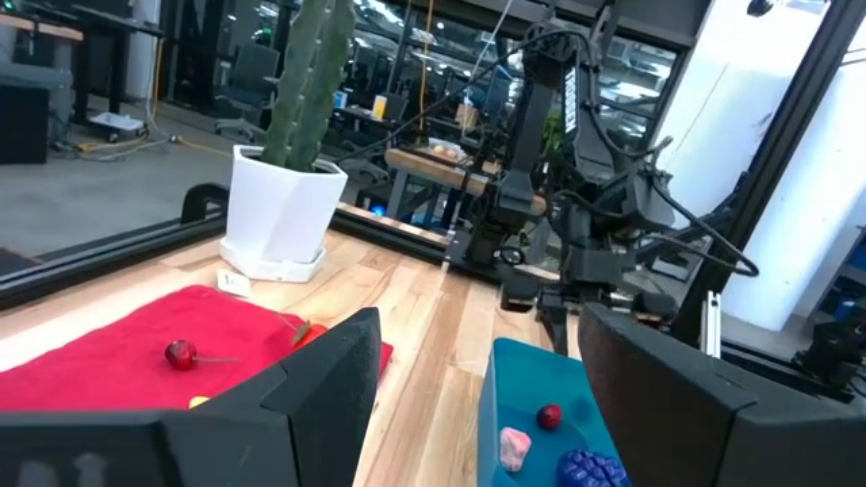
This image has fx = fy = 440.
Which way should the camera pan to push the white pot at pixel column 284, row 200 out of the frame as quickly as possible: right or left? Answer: right
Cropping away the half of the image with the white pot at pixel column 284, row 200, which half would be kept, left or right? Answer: right
